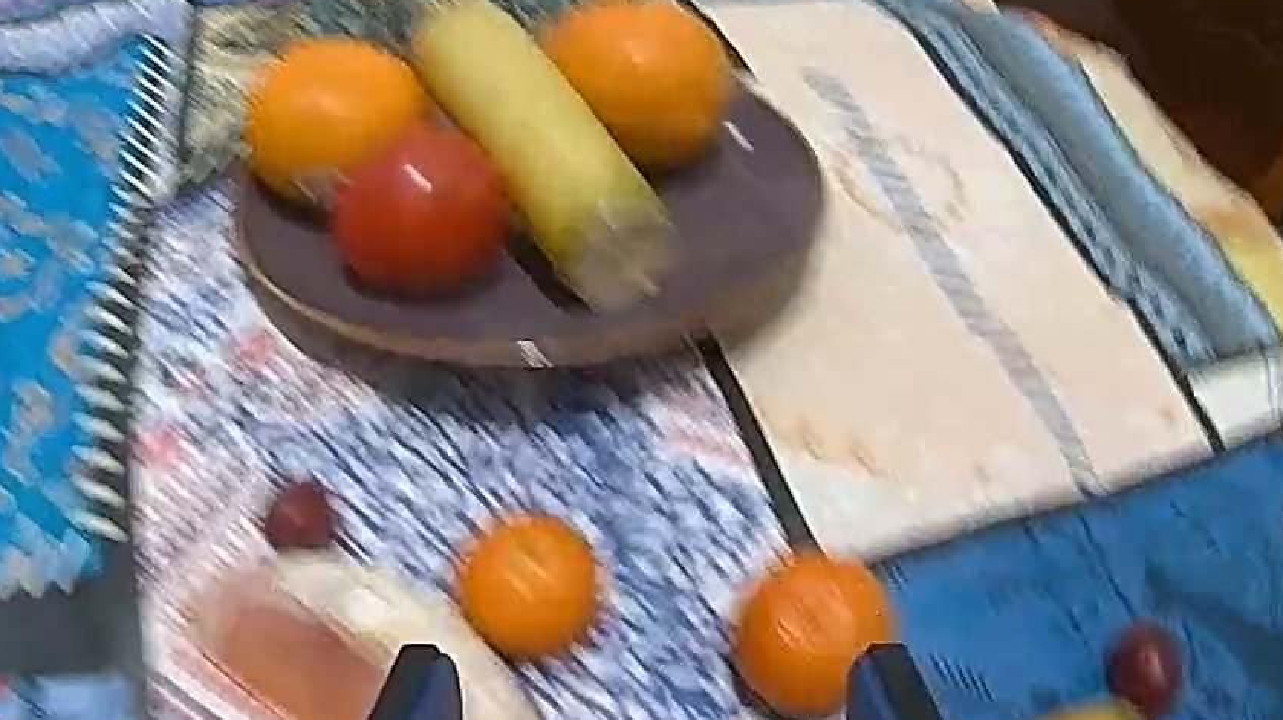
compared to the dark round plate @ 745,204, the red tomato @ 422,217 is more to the left in this shot.
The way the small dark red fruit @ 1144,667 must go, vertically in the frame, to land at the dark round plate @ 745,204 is up.
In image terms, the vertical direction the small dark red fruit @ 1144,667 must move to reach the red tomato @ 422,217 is up.
